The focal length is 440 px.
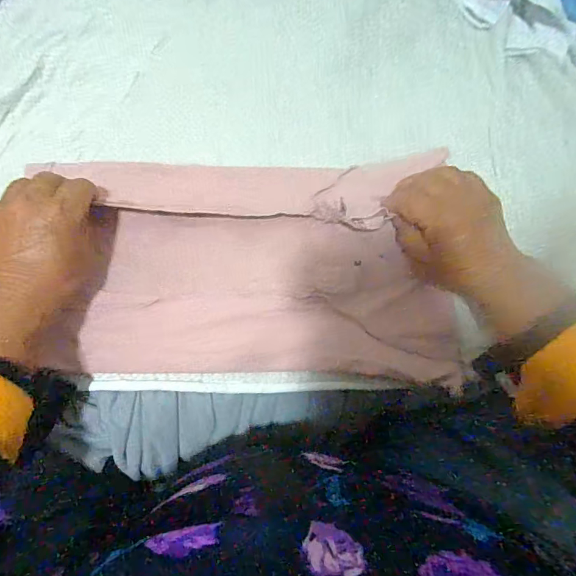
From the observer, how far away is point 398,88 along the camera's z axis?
1.625 ft

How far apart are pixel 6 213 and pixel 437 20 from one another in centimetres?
47.7

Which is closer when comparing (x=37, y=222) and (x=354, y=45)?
(x=37, y=222)

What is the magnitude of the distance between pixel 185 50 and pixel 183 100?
0.052m

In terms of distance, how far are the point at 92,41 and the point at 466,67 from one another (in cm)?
38.6

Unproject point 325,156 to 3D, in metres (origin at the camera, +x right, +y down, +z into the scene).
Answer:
(0.034, -0.128, 0.453)

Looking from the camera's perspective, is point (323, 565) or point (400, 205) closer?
point (323, 565)

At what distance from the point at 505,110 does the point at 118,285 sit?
43.2 centimetres

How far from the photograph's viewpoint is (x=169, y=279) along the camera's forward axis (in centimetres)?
38.6

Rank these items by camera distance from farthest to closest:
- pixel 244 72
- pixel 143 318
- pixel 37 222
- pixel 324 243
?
pixel 244 72 → pixel 324 243 → pixel 143 318 → pixel 37 222

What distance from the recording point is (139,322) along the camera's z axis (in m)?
0.370

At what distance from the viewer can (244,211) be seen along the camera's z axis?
0.400 metres

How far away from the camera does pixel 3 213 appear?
0.967 ft

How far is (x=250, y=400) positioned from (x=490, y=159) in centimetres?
34.6

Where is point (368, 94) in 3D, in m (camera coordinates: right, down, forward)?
(0.080, -0.198, 0.488)

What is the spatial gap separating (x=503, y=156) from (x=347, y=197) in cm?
18.6

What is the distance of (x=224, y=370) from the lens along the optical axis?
0.376 metres

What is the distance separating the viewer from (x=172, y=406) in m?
0.365

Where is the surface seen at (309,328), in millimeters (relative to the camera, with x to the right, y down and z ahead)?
(17, 37, 387)

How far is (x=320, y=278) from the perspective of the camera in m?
0.399

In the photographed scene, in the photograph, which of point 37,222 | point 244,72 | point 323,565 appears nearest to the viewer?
point 323,565

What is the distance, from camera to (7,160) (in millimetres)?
416
